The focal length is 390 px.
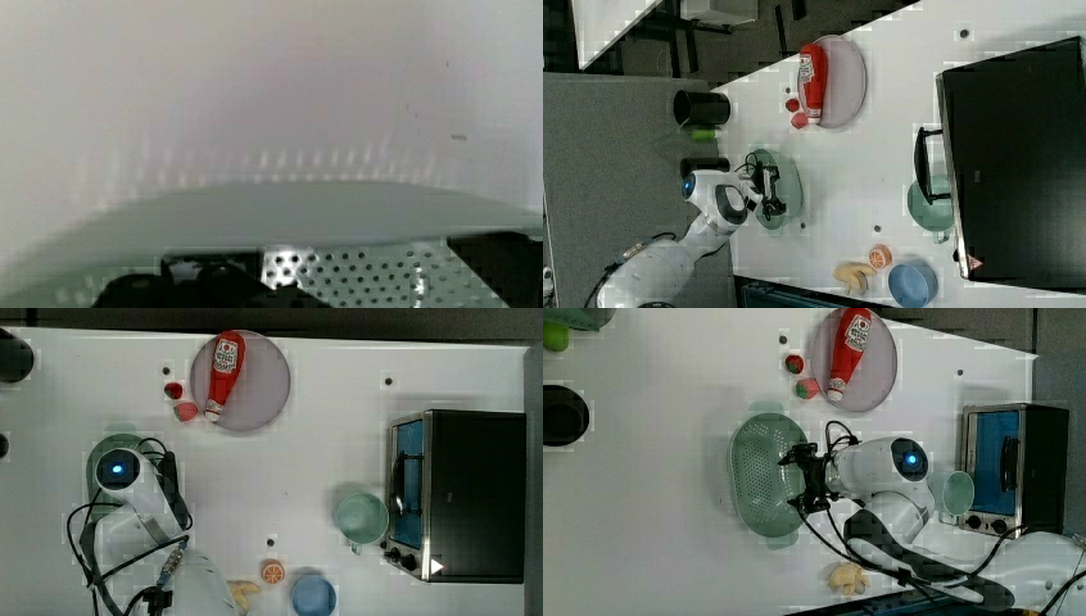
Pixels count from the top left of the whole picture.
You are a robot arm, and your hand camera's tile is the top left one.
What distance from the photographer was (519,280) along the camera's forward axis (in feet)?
0.404

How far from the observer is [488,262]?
0.142m

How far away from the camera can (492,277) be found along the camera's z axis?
0.140 m

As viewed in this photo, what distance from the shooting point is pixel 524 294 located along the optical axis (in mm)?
121

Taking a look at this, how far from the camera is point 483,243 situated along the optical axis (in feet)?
0.479

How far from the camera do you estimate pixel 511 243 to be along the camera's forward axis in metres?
0.129

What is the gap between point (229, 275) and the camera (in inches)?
4.03
